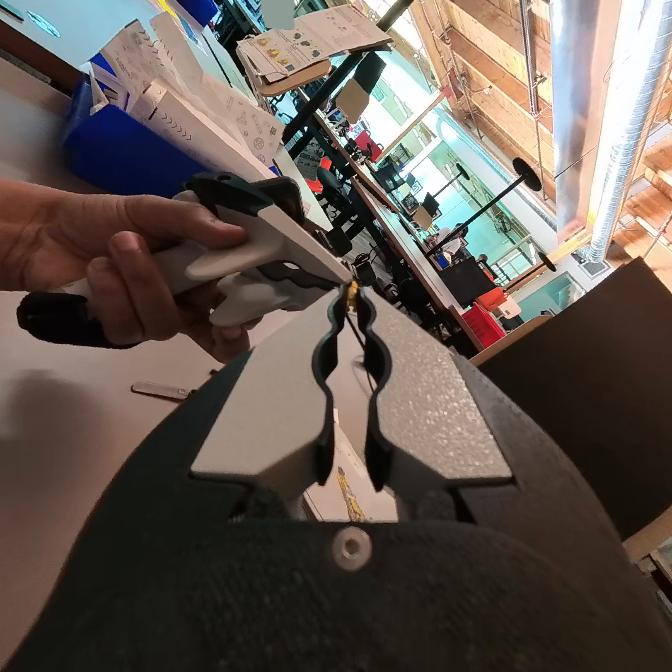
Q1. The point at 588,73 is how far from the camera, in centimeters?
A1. I'd estimate 263.8 cm.

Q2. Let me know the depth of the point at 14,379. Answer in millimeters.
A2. 241 mm.

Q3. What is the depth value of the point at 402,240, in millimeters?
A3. Looks like 2230 mm.

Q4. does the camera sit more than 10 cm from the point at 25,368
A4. Yes

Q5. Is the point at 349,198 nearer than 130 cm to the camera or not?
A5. No

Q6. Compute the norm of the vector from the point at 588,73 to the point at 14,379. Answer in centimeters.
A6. The distance is about 411.4 cm.

